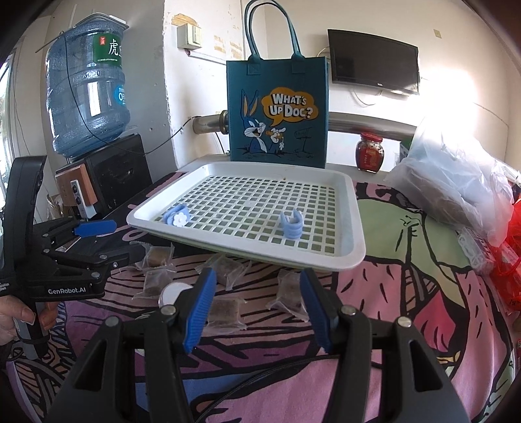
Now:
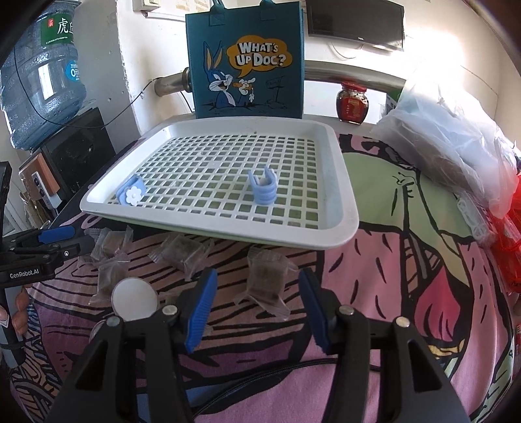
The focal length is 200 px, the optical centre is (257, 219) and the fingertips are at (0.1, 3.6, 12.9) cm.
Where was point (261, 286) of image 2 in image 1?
[288, 297]
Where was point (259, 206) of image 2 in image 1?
[288, 240]
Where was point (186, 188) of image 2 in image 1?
[226, 221]
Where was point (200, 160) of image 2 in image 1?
[237, 199]
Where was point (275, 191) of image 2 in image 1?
[301, 228]
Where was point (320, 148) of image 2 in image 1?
[339, 195]
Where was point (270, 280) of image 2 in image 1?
[295, 293]
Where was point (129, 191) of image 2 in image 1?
[177, 216]
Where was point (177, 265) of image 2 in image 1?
[219, 278]
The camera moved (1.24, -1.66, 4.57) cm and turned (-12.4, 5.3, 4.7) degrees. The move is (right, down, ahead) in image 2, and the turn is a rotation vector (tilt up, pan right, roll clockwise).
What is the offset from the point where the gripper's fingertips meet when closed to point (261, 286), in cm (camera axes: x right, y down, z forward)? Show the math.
Same point in image 1: (288, 297)
Lens distortion: small
Corrected for the turn = (288, 297) rotated by (12.4, -5.3, -4.7) degrees = (272, 248)
Disparity in y = 248 - 286 = -38 px
Pixels from centre = 248 - 219 = 29 px
Depth = (focal length * move down - pixels from centre * move ahead) / disparity = (200 * (-1.66) - 29 * 4.57) / (-38) = (-332 - 132.53) / (-38) = -464.53 / (-38) = 12.2 cm
Right of the camera: about 0.2 cm
Down from the camera: about 4.3 cm
Offset = (right, down, depth) - fingertips = (0.2, 4.3, 12.2) - (0.1, 3.6, 12.9) = (0.1, 0.7, -0.7) cm
Between the fingers? yes
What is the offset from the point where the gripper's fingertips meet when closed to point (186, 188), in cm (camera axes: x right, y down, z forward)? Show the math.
Same point in image 1: (226, 221)
Lens distortion: too large to triangulate
Depth: about 21.9 cm
Right of the camera: about -8.3 cm
Down from the camera: about -3.6 cm
Offset = (right, down, depth) - fingertips = (-8.3, -3.6, 21.9) - (0.1, 3.6, 12.9) = (-8.4, -7.2, 9.0) cm
Between the fingers? no
